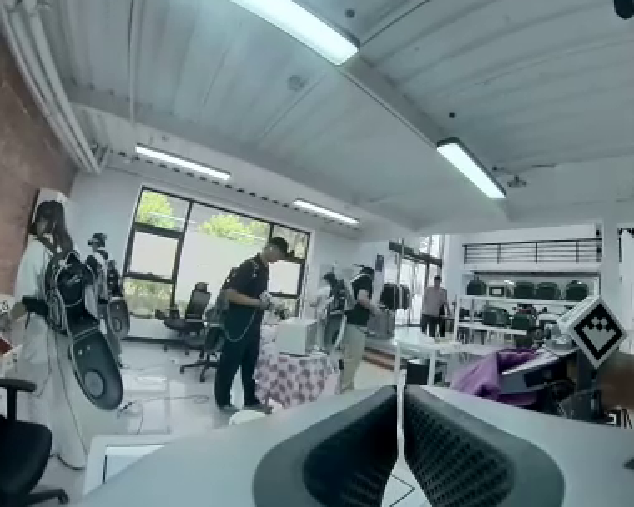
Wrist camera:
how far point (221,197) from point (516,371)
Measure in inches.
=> about 221.1 inches
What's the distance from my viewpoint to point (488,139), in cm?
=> about 208.5 centimeters
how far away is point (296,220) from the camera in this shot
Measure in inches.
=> about 239.7 inches
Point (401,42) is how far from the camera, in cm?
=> about 143.2 centimeters
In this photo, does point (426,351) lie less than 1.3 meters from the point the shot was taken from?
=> no
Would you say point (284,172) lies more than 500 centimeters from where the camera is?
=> no
